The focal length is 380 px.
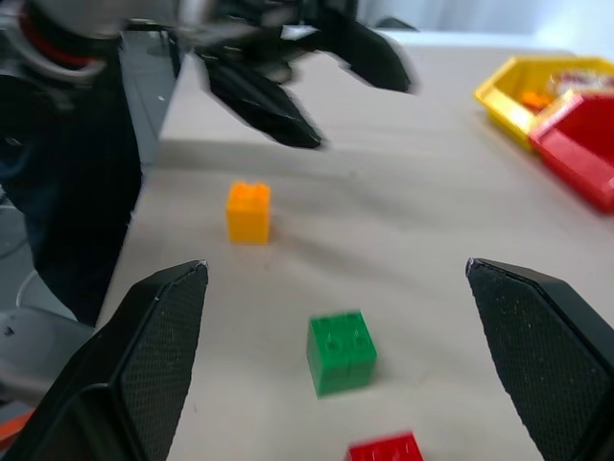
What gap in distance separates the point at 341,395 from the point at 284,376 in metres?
0.03

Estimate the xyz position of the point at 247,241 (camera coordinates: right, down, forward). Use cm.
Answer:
(-4.1, 0.9, 29.1)

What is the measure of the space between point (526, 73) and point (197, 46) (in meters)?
0.48

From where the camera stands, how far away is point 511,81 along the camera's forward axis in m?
0.51

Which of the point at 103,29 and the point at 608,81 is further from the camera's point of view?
the point at 608,81

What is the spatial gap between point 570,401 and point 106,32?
0.29 m

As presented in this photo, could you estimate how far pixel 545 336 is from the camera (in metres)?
0.07

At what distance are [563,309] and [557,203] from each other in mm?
350

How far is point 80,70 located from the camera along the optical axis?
0.27m

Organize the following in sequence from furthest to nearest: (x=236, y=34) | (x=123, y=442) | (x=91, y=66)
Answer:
(x=91, y=66) > (x=236, y=34) > (x=123, y=442)

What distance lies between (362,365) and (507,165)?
0.31 meters

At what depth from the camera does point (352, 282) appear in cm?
26.7

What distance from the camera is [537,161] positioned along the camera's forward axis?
410mm

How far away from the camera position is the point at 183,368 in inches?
3.19

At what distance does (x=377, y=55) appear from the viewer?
23.8 centimetres

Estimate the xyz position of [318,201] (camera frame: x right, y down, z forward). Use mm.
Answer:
(15, -25, 331)

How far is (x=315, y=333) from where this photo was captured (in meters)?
0.20

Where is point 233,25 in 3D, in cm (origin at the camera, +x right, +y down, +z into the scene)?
(-3.9, -11.7, 21.5)

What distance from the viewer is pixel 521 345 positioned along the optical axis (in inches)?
3.06

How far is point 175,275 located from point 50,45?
0.25 metres

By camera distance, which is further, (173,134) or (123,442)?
(173,134)

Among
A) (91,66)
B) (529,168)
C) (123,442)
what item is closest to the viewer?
(123,442)
